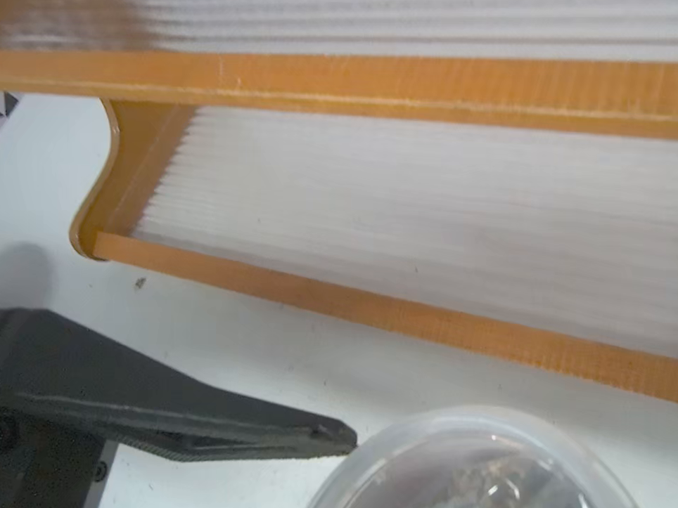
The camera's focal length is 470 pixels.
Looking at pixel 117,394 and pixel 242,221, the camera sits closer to pixel 117,394.
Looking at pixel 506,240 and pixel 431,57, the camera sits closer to pixel 431,57.
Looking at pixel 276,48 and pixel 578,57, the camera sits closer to pixel 578,57.
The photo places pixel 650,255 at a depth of 0.253 meters.
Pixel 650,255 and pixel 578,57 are 0.162 meters apart.
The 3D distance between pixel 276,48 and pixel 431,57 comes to 0.075 meters.
